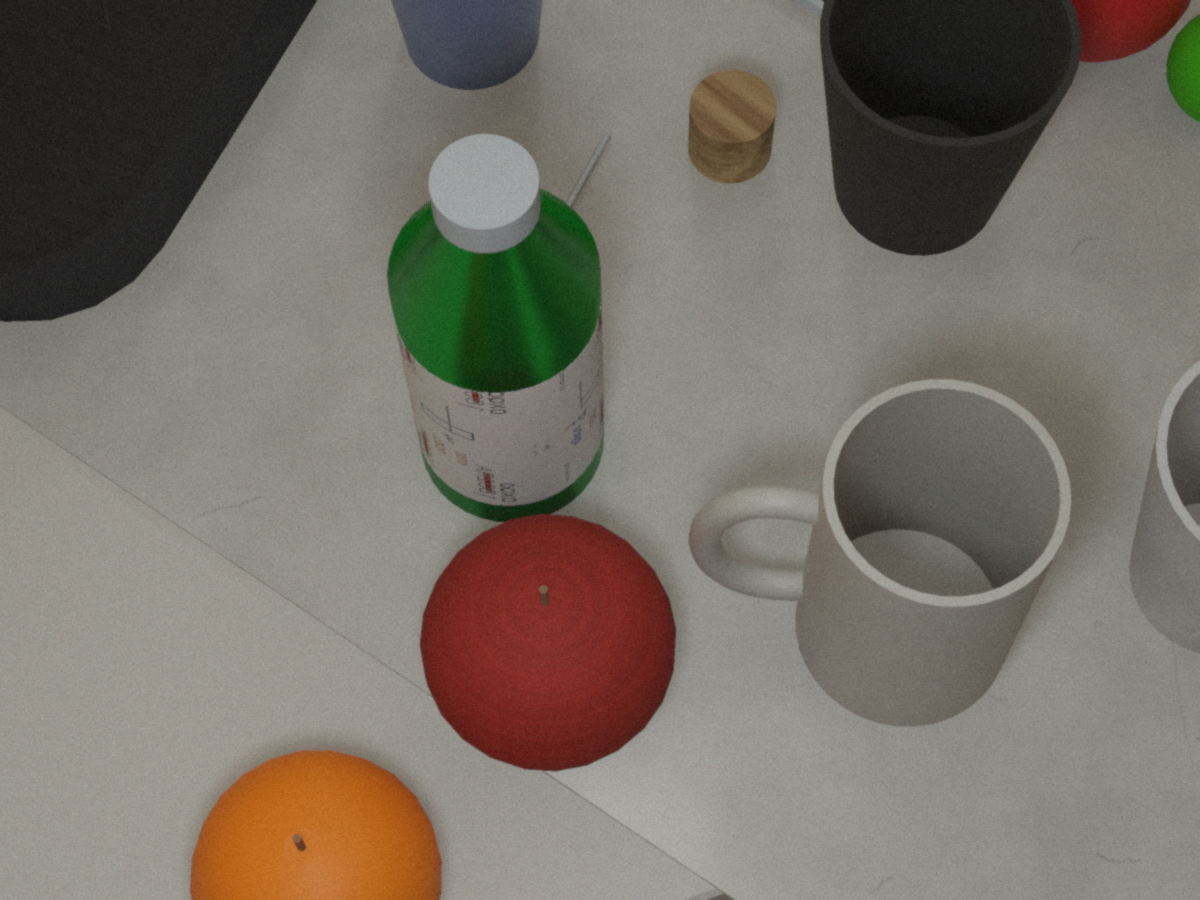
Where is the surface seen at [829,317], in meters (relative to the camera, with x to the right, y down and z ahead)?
(0.080, -0.046, 0.776)

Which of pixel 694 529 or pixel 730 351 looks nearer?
pixel 694 529

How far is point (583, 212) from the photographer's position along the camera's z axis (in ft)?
2.607

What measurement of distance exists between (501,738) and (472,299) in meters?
0.134

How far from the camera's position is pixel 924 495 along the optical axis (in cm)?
71.2

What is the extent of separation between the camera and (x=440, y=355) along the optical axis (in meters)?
0.641

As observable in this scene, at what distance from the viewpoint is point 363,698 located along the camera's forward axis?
0.724 metres

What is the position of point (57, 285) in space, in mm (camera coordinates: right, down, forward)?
(-185, -56, 761)

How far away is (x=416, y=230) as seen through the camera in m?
0.638

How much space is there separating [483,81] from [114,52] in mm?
137

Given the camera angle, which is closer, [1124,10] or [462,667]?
[462,667]

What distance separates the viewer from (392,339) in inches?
30.50

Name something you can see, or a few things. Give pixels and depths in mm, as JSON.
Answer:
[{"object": "cylinder", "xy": [731, 126], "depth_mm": 777}]

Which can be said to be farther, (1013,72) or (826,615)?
(1013,72)

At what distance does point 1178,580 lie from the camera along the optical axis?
2.220 ft

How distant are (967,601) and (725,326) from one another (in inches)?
7.51

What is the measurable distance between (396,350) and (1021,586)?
0.254 m

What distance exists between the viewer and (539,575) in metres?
0.661
